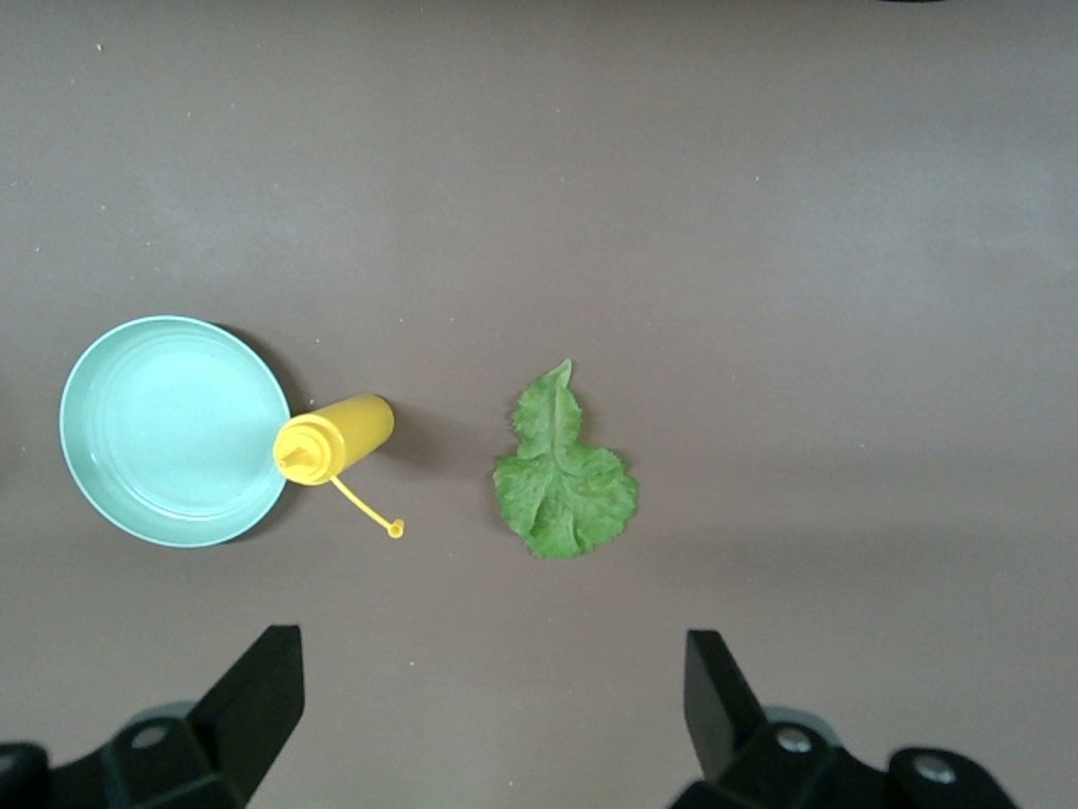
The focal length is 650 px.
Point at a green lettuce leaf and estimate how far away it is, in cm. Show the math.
Position in the image: (566, 492)
Endpoints: (518, 405), (596, 547)
Size in pixels = √((596 - 518)² + (547 - 405)²) = 162 px
Actual size ≈ 14.3 cm
Distance = focal length × actual size / size in pixels = 650 × 14.3 / 162 = 57.4 cm
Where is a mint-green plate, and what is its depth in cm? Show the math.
Position in the image: (174, 412)
Endpoints: (165, 546), (181, 317)
Size in pixels = √((181 - 165)² + (546 - 317)²) = 230 px
Actual size ≈ 19.8 cm
Distance = focal length × actual size / size in pixels = 650 × 19.8 / 230 = 56.0 cm
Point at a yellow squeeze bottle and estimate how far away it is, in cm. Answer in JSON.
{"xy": [320, 442], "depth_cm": 41.6}
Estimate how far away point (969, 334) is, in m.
0.544
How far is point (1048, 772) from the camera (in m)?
0.598
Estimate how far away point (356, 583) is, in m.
0.588
